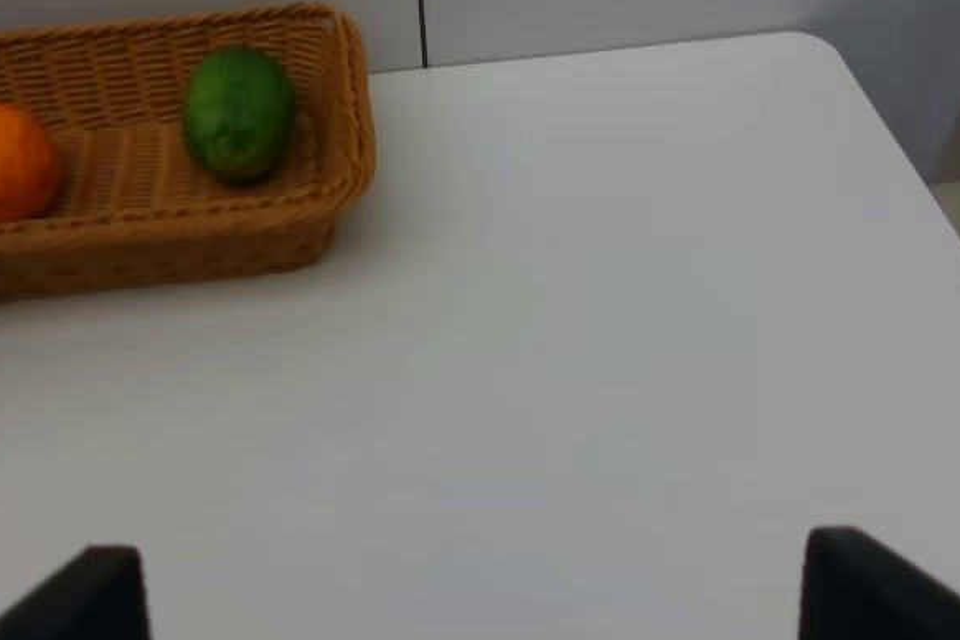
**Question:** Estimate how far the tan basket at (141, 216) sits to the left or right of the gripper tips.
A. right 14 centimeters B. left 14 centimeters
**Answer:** B

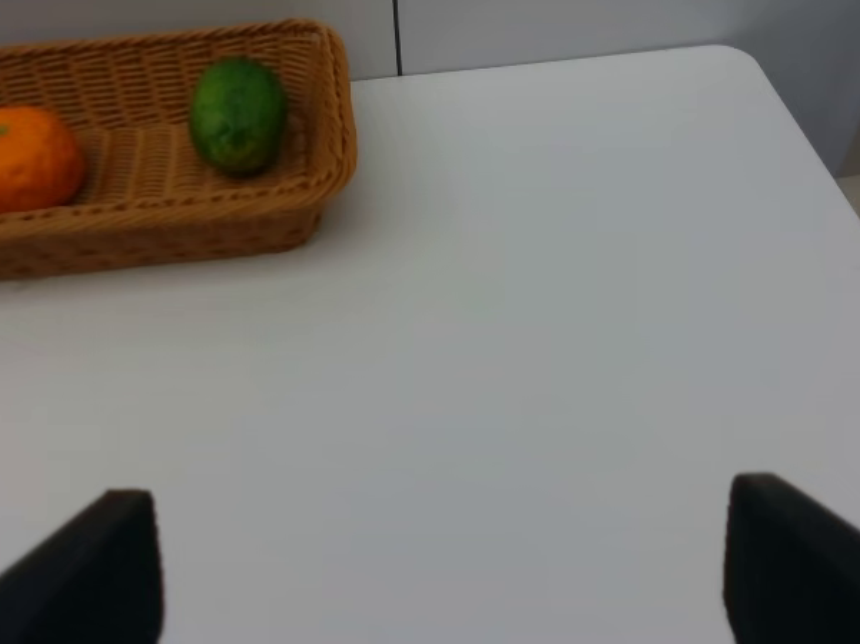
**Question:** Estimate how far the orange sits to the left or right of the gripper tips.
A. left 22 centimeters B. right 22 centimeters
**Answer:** A

